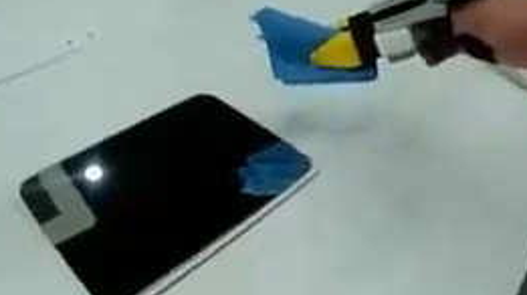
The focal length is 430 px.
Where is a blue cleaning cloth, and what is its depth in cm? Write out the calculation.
Pixel: (291, 39)
Edges: (302, 83), (321, 25)
Span in pixels = sqrt((321 - 302)**2 + (83 - 25)**2) = 61 px
True span ~ 5.6 cm
Depth = focal length * true span / span in pixels = 430 * 5.6 / 61 = 39.5 cm
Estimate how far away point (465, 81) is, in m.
0.541
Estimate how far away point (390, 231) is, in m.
0.337
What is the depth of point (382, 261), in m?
0.314
